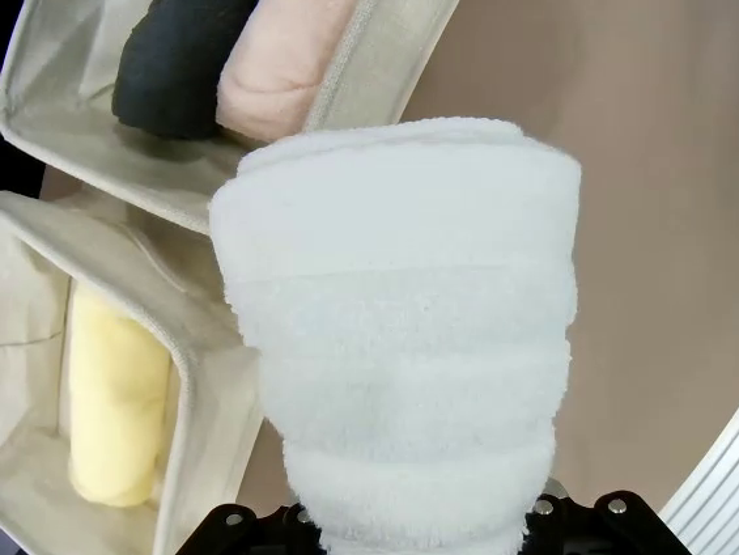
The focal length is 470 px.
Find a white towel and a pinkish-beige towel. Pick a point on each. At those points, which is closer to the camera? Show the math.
White towel: at (406, 365), depth: about 7.9 cm
Pinkish-beige towel: at (281, 72), depth: about 19.8 cm
Comparison: 7.9 < 19.8
Answer: white towel
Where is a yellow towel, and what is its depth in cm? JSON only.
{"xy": [115, 406], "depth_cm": 28.3}
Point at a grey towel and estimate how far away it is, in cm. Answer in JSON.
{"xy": [175, 66], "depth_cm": 20.4}
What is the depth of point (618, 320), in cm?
29.3
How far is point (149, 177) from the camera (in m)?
0.211
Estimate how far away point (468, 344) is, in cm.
7.9
